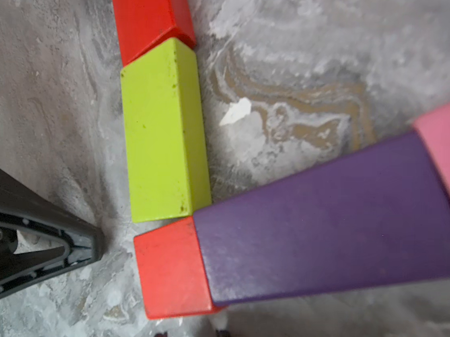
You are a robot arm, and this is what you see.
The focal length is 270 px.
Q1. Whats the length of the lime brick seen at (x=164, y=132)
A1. It's about 59 millimetres long.

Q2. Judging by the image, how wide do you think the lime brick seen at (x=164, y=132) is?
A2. About 32 millimetres, judging by the image.

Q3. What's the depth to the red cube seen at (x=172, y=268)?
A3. Around 93 millimetres.

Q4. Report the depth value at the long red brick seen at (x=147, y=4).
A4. Estimated at 103 millimetres.

